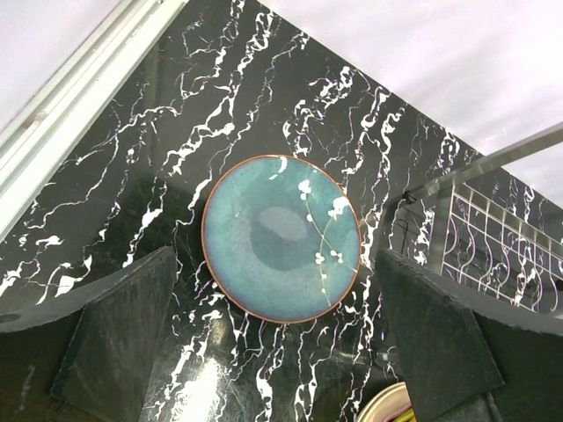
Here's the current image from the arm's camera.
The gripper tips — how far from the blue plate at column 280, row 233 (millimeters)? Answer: around 301 mm
